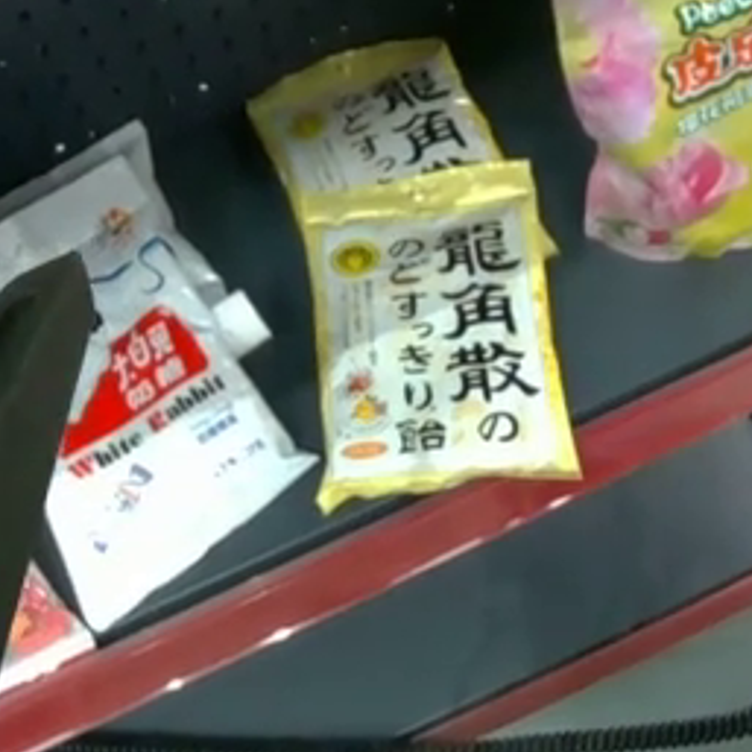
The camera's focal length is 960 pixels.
To pick up the yellow snack bag at pixel (440, 367), how wide is it across? A rough figure will do. approximately 121 mm
depth from camera for the yellow snack bag at pixel (440, 367)
A rough figure will do. approximately 495 mm
